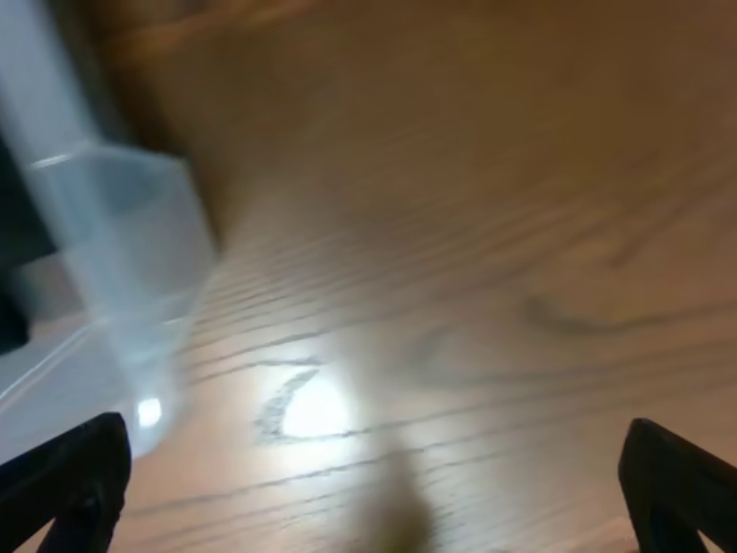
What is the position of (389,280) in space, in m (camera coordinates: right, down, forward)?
(0.012, 0.002, 0.275)

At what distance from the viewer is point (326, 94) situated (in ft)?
0.82

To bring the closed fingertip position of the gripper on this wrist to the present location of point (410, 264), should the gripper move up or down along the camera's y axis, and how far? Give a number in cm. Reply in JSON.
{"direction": "up", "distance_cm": 4.1}

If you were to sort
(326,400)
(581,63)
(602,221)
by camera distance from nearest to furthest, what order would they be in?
(581,63)
(602,221)
(326,400)

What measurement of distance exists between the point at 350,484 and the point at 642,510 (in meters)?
0.25

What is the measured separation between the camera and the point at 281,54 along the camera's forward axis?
24.4 centimetres

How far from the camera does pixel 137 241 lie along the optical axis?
26.5cm

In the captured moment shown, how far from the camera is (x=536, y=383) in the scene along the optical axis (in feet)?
0.96

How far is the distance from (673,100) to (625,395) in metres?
0.17

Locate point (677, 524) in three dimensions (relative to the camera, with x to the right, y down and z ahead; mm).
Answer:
(52, 41, 82)

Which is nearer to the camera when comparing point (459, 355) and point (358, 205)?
point (358, 205)

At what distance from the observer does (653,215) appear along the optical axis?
0.880 ft

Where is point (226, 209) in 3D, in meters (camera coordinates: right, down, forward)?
(-0.075, -0.035, 0.263)

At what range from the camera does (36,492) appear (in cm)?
7.1

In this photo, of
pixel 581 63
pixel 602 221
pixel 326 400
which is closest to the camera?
pixel 581 63

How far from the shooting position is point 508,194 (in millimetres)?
264

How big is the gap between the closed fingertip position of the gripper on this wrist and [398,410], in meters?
0.21

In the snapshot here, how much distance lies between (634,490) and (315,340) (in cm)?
20.9

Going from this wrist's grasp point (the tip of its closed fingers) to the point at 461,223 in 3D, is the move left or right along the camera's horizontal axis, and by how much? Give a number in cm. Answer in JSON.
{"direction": "right", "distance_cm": 4.9}

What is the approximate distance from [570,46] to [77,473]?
26.5 cm

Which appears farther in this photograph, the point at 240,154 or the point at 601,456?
the point at 601,456

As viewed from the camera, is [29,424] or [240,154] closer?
[240,154]

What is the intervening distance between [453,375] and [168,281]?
16.9 cm

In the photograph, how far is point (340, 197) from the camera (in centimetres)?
26.3

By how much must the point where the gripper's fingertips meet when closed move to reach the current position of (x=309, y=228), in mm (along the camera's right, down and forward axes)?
(-32, -60, 172)

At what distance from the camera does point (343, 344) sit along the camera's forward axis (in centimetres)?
28.5

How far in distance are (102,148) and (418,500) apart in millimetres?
271
